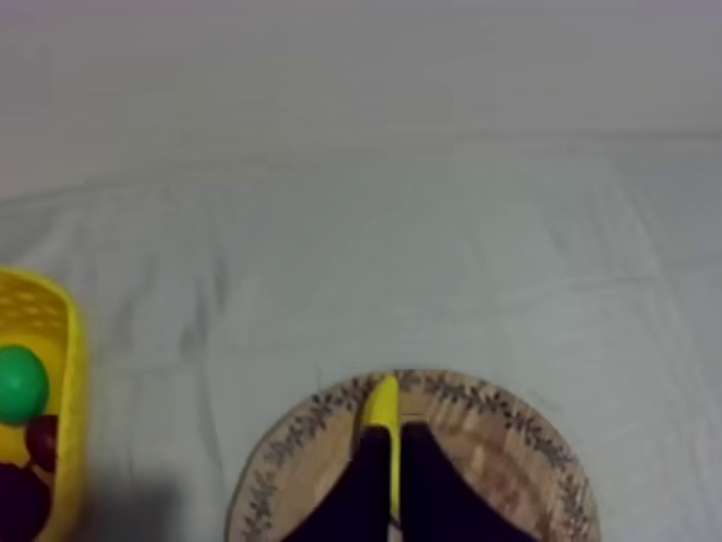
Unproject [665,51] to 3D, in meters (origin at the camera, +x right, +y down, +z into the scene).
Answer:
(0.364, -0.268, 0.562)

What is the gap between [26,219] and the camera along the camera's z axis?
0.54m

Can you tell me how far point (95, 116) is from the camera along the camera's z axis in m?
0.47

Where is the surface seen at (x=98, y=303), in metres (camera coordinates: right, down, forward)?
(-0.263, 0.032, 0.515)

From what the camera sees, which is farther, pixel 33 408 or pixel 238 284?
pixel 238 284

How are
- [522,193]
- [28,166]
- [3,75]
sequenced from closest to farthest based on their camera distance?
[3,75] < [28,166] < [522,193]

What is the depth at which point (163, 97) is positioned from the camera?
477mm

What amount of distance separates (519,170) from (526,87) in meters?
0.11

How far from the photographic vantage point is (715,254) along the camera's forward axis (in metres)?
0.61

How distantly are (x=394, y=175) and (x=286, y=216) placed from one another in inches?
5.30

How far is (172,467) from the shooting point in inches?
17.61

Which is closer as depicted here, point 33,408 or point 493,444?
point 33,408

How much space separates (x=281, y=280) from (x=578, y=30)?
0.41 metres

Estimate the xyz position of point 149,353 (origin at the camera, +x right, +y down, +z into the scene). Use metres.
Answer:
(-0.200, 0.077, 0.496)

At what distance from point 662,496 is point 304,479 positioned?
0.35 meters

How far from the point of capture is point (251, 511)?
43.3 centimetres

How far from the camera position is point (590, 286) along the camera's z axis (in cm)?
57.6

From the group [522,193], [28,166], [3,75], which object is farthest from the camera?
[522,193]

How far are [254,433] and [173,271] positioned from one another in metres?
0.18

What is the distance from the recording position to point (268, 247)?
56.7 cm

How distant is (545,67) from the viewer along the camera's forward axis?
0.56 meters

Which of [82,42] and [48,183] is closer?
[82,42]

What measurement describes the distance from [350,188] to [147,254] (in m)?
0.23
